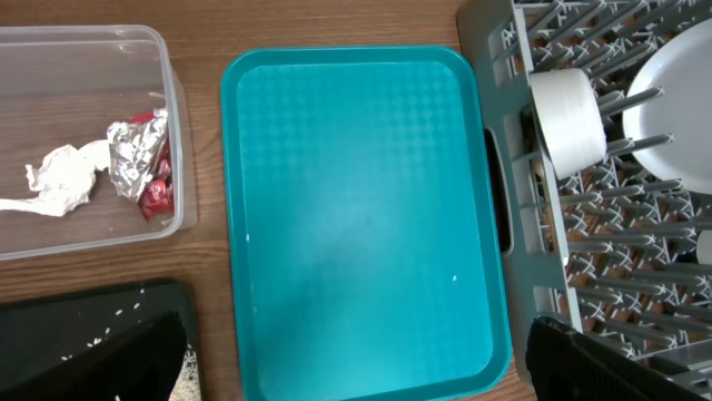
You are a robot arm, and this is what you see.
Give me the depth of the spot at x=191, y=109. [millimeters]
403 mm.

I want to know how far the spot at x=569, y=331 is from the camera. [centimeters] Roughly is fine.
8 cm.

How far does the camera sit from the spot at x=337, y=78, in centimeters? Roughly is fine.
43 cm.

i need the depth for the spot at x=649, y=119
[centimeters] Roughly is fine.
43 cm.

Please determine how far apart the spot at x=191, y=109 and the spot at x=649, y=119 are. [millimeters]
539 mm.

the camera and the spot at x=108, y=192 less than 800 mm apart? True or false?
True.

